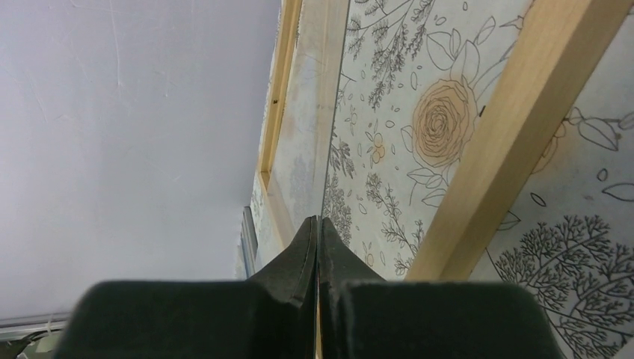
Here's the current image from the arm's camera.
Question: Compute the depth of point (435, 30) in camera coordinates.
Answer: Estimated at 14.9 centimeters.

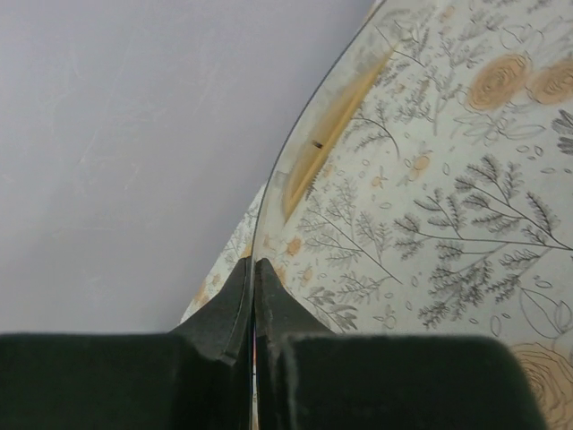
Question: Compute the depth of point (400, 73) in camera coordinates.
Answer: Estimated at 34.7 centimeters.

